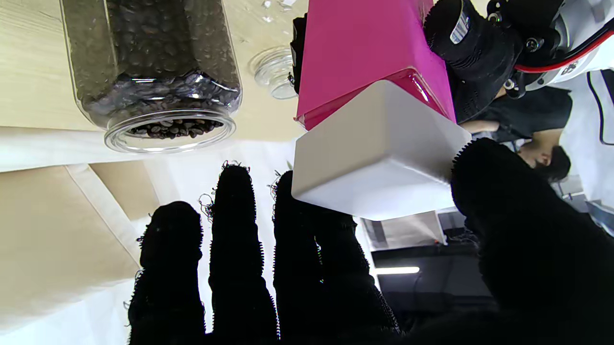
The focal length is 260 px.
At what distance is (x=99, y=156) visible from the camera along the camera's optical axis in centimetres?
47.1

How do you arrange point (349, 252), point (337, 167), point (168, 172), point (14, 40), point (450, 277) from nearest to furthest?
point (337, 167)
point (349, 252)
point (14, 40)
point (168, 172)
point (450, 277)

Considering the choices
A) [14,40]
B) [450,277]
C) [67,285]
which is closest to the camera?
[14,40]

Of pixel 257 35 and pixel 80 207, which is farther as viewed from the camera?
pixel 80 207

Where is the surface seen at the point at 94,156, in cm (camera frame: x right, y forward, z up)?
(-37.2, 46.5, 2.7)

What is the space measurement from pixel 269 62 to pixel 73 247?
407 millimetres

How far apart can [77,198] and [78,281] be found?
130 mm

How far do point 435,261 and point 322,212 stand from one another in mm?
4336

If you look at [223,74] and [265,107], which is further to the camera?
[265,107]

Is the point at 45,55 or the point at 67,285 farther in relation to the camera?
the point at 67,285

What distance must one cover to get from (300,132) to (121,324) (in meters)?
0.685

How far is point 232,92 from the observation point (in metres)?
0.207

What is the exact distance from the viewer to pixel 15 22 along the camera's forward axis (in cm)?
22.4

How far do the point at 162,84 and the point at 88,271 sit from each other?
39.0 cm

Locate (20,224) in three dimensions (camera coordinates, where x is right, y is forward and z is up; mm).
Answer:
(-393, 359, -73)

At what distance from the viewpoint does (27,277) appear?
0.343 metres

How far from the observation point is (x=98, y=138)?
483 mm

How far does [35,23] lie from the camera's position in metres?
0.231

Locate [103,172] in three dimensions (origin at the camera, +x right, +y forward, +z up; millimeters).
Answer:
(-360, 472, -1)

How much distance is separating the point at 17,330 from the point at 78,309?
0.211 ft

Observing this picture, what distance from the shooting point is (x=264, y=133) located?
31.55 inches

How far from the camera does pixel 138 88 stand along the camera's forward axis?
0.165 m

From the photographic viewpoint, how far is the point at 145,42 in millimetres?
165
